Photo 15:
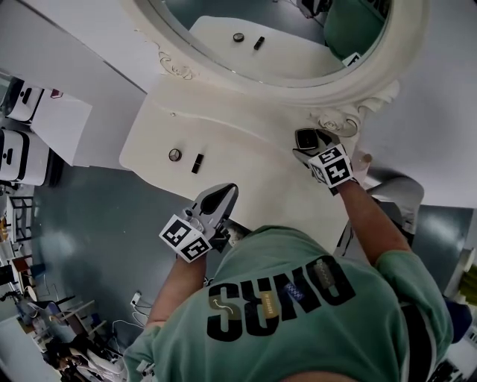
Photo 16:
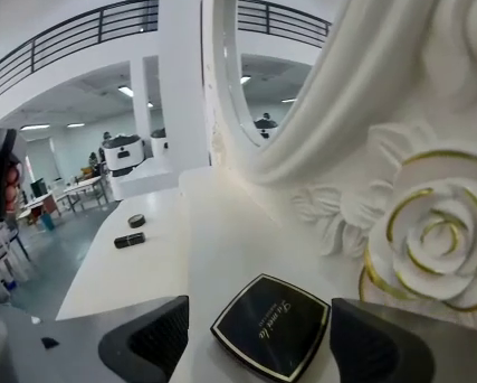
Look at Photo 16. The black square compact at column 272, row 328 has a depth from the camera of 89 mm.
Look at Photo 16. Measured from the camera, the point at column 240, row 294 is 122 mm away.
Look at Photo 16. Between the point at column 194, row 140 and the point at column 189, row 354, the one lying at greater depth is the point at column 194, row 140.
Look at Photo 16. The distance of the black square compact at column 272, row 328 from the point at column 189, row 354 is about 72 mm.
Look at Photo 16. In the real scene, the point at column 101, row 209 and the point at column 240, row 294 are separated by 3630 mm, point to point.
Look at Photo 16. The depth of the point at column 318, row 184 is 125 mm.
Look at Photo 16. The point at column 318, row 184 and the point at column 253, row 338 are 123 mm apart.
